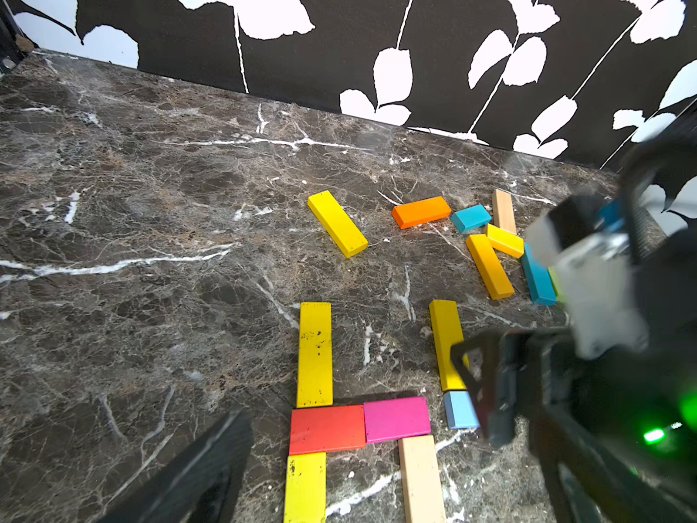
Question: Is the gripper to the left of the yellow bar at 324,205 in the image? (yes/no)
Answer: No.

Question: Checking alignment with the red block at 327,429: does the arm go left or right?
Answer: From what I can see, left.

Question: lateral offset of the pink bar at 394,418 from the gripper fingers?
Answer: 0.5 cm to the right to line up with the pink bar at 394,418.

Question: wrist cam: the red block at 327,429 above or below the jaws' center line, how far
Answer: Nudge it 13.9 cm down.

